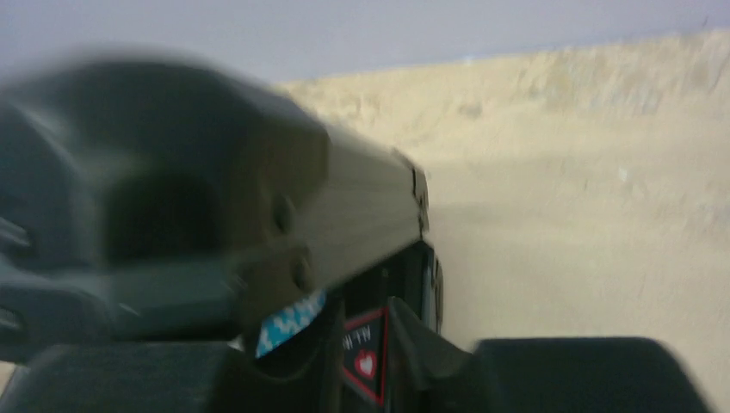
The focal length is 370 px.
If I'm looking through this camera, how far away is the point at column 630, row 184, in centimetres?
27.2 cm
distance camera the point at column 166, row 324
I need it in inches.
3.0 in
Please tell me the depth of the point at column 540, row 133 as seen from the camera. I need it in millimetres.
315 mm
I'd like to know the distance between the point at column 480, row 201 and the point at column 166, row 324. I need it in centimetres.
26.2 cm
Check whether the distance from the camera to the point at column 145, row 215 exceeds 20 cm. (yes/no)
no
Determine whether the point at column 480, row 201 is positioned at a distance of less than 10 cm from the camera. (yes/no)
no
